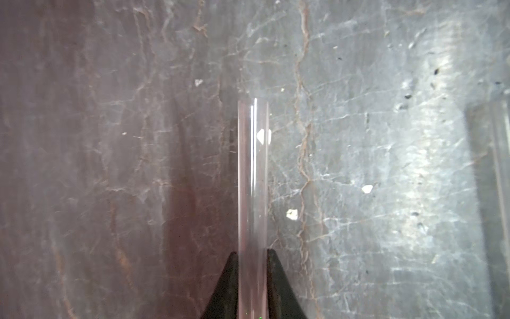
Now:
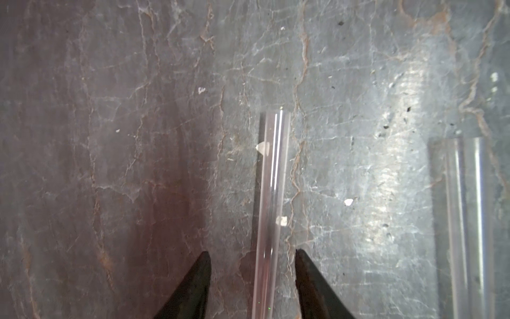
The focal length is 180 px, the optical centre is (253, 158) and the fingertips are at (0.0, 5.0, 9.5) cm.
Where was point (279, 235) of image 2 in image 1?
[290, 230]
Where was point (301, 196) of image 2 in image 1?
[311, 186]
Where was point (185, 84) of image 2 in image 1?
[182, 78]
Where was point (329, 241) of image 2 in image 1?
[347, 234]
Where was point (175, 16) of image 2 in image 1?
[168, 9]
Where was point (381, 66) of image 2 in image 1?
[396, 25]
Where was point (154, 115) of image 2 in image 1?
[156, 114]
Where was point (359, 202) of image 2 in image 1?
[380, 188]
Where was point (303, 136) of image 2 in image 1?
[309, 119]
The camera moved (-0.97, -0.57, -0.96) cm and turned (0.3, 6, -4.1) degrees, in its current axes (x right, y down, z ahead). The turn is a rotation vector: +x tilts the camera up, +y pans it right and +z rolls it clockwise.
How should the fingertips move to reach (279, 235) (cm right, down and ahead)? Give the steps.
Match in image 1: (290, 230)
Lens distortion: small
Corrected for the turn = (290, 230) rotated by (-0.3, -6, 4.1) degrees = (266, 232)
Shift in x = 266 - 279 = -13 px
Pixels from centre = 266 - 253 = 13 px
Depth = (focal length * move right - pixels from centre * move ahead) / shift = (180 * (-0.97) - 13 * (-0.96)) / (-13) = (-174.6 - (-12.48)) / (-13) = -162.12 / (-13) = 12.5 cm
Right of the camera: about 1.8 cm
Down from the camera: about 5.0 cm
From the fingertips = (right, down, depth) - fingertips = (1.8, 5.0, 12.5) - (0.0, 5.0, 9.5) = (1.8, 0.0, 3.0) cm
Between the fingers? no
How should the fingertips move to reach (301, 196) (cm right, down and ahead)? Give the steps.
Match in image 1: (311, 186)
Lens distortion: small
Corrected for the turn = (311, 186) rotated by (-0.3, -6, 4.1) degrees = (289, 190)
Shift in x = 289 - 301 = -12 px
Pixels from centre = 289 - 253 = 36 px
Depth = (focal length * move right - pixels from centre * move ahead) / shift = (180 * (-0.97) - 36 * (-0.96)) / (-12) = (-174.6 - (-34.56)) / (-12) = -140.04 / (-12) = 11.7 cm
Right of the camera: about 3.1 cm
Down from the camera: about 2.3 cm
From the fingertips = (right, down, depth) - fingertips = (3.1, 2.3, 11.7) - (0.0, 5.0, 9.5) = (3.1, -2.7, 2.2) cm
Between the fingers? no
